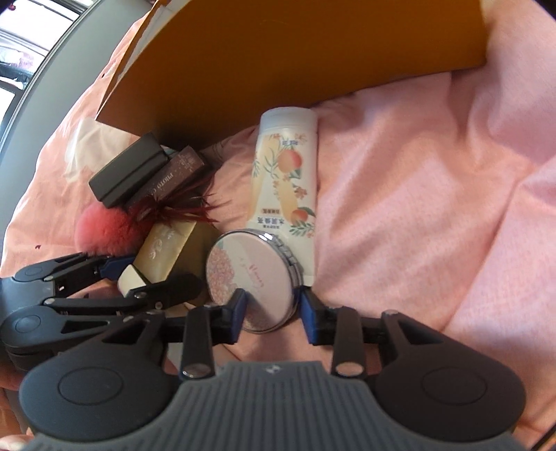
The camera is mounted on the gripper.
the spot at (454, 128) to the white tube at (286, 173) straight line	10.8 centimeters
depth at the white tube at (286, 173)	15.6 centimeters
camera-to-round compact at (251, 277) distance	14.1 centimeters
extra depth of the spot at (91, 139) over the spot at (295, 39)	15.3 centimeters
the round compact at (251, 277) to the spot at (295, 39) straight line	13.9 centimeters
